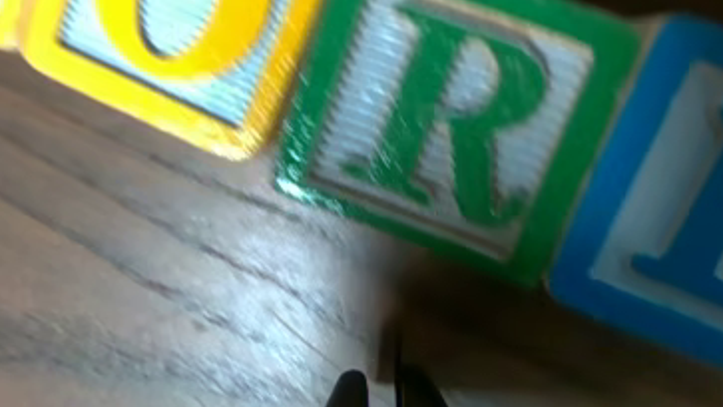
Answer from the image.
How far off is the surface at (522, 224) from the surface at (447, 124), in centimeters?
1.3 cm.
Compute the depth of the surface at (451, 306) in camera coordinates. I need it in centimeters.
10.1 cm.
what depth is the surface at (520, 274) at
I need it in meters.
0.067 m.
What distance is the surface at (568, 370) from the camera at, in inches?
3.9 in.
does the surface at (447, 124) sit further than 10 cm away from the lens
No.
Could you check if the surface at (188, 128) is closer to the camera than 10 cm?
Yes.
